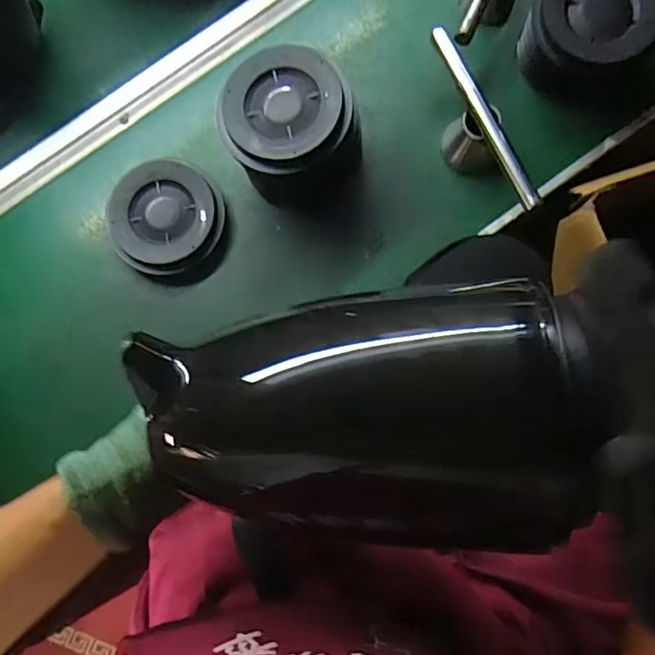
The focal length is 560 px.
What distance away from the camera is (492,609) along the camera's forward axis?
1.422ft

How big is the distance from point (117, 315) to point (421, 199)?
339mm

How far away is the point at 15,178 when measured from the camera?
603 mm

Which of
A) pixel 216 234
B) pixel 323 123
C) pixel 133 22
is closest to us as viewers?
pixel 323 123

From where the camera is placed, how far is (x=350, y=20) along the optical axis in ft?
2.019

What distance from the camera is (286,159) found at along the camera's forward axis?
49.5cm

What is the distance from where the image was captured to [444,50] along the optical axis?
550 mm

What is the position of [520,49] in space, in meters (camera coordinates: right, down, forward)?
(0.207, -0.298, 0.602)

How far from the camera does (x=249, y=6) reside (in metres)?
0.616

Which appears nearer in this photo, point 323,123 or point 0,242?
point 323,123

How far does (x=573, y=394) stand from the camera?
0.258 m

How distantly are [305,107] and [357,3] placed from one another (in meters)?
0.198

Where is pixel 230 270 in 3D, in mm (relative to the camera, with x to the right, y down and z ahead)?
(-102, -60, 589)

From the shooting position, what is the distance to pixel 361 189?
23.59 inches

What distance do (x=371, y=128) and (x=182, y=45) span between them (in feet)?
0.745

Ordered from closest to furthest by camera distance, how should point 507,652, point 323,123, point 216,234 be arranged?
1. point 507,652
2. point 323,123
3. point 216,234

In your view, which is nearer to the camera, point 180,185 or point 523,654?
point 523,654

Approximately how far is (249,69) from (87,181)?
22.7 cm

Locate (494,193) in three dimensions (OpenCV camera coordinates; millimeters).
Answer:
(176, -141, 591)

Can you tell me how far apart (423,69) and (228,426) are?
0.463m

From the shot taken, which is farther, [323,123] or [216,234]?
[216,234]

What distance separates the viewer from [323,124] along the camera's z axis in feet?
1.636

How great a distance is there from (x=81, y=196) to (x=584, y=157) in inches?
21.11
